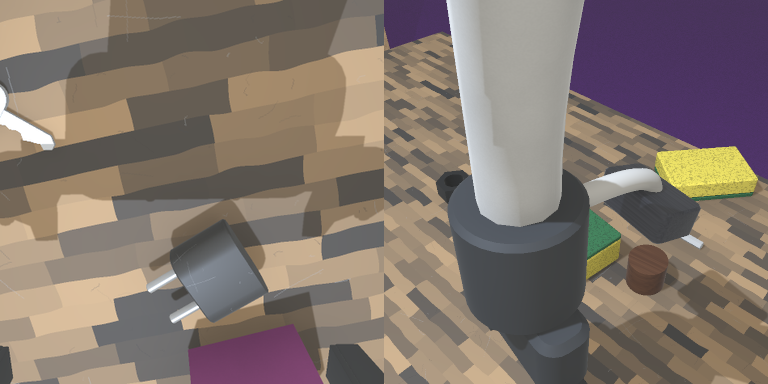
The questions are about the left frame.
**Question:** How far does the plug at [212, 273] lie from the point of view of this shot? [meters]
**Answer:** roughly 0.163 m

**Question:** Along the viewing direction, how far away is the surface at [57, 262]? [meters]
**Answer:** roughly 0.181 m

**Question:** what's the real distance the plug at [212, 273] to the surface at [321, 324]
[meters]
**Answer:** roughly 0.075 m

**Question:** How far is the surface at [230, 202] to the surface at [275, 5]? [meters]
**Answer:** roughly 0.082 m

